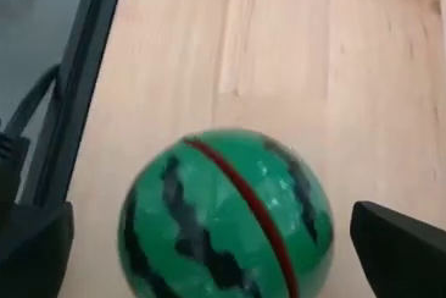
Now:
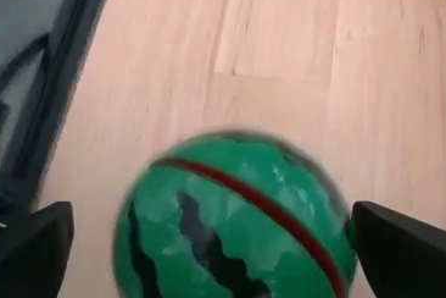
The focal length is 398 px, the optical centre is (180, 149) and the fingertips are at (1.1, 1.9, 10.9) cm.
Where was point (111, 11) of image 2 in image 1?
[116, 40]
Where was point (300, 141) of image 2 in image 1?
[303, 154]
